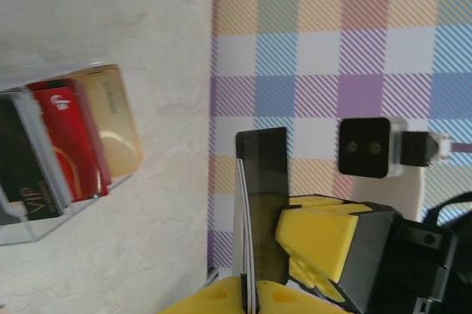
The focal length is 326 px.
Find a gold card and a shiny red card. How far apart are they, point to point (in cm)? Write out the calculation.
Gold card: at (114, 125), depth ≈ 26.1 cm
Shiny red card: at (69, 133), depth ≈ 23.1 cm
Offset in the image plane ≈ 2.3 cm
Depth offset = 26.1 - 23.1 = 3.0 cm
Straight-line distance = √(offset in the image plane² + depth offset²) = √(2.3² + 3.0²) = 3.8 cm
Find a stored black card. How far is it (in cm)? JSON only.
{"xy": [15, 171], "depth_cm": 20.4}
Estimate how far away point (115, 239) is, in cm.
38.1
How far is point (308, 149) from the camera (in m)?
0.700
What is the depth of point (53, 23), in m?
0.280
